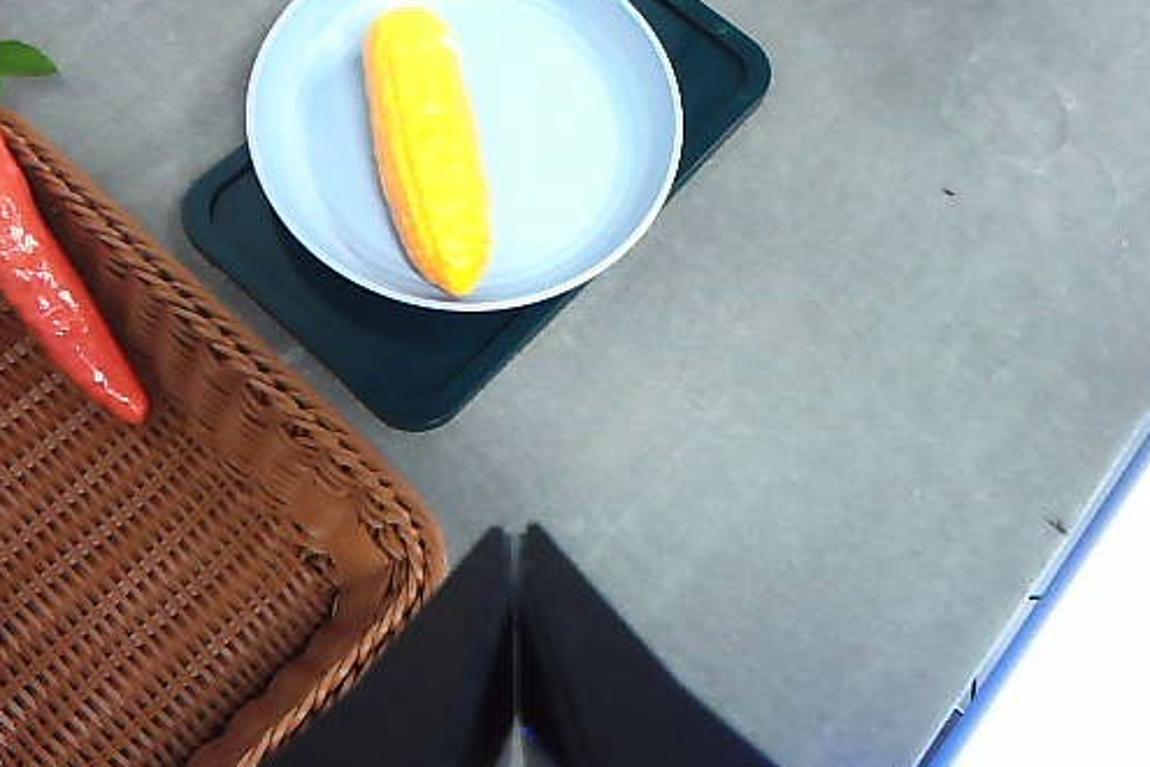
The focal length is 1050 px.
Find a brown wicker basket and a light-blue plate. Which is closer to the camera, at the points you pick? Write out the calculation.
Brown wicker basket: pixel (187, 577), depth ≈ 42.0 cm
Light-blue plate: pixel (575, 91), depth ≈ 52.9 cm
Depths: 42.0 < 52.9
Answer: brown wicker basket
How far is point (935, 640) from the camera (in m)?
0.44
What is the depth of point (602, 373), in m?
0.48
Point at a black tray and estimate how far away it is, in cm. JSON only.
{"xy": [414, 363], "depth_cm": 46.8}
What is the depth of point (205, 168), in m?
0.51
